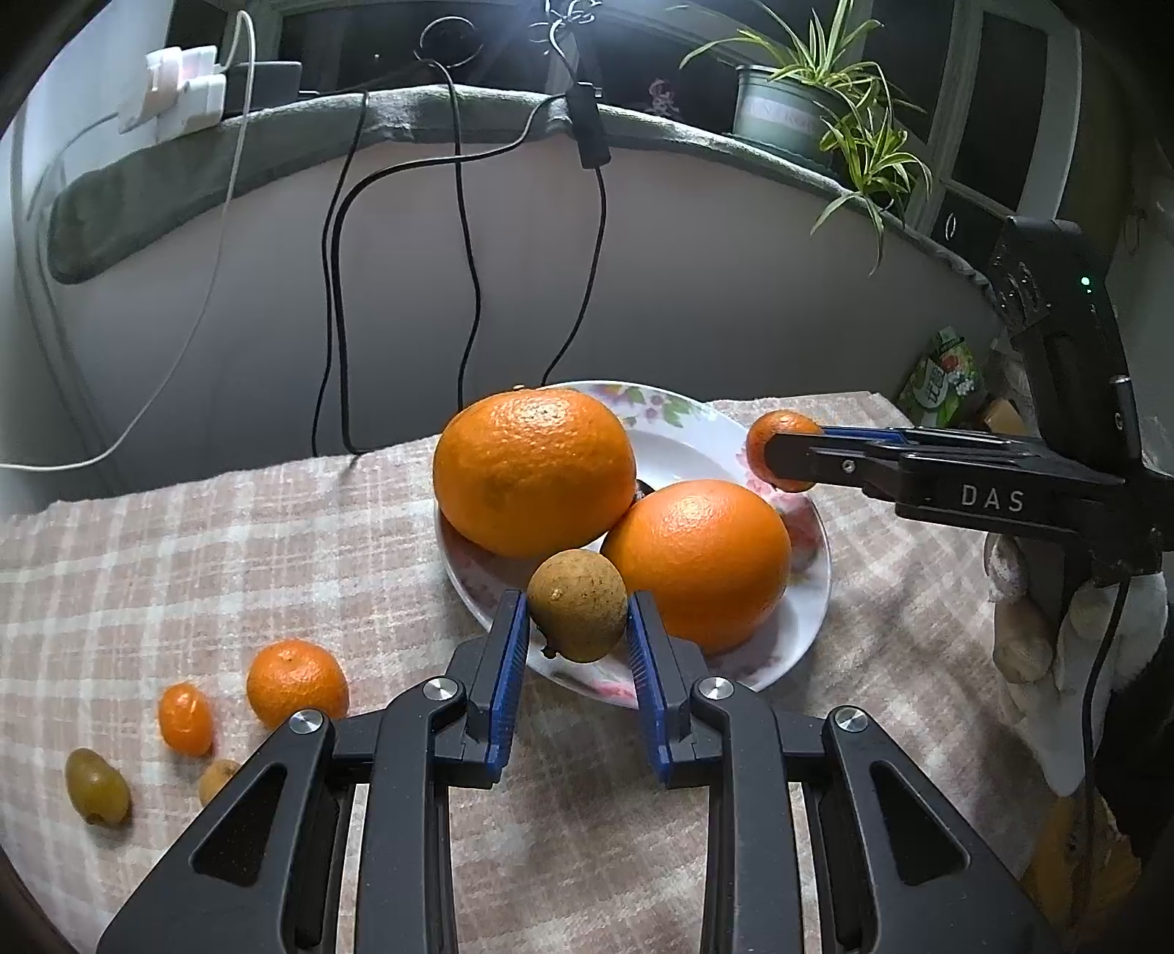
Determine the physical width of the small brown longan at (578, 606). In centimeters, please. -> 2.5 centimeters.
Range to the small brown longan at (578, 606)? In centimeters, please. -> 10.8 centimeters.
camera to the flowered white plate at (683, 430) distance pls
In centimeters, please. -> 24.5 centimeters.
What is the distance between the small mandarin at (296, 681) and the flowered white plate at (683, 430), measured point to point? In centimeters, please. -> 21.9 centimeters.
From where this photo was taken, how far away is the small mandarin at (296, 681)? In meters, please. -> 0.114 meters.
